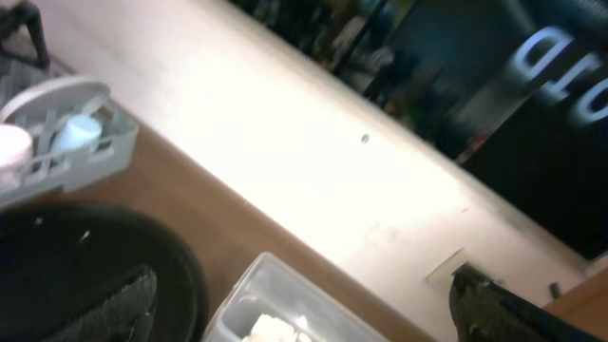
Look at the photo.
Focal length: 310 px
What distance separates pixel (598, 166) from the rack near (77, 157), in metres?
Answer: Roughly 1.023 metres.
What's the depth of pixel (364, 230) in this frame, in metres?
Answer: Roughly 0.768 metres.
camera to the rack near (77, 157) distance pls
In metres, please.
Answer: Roughly 0.559 metres.
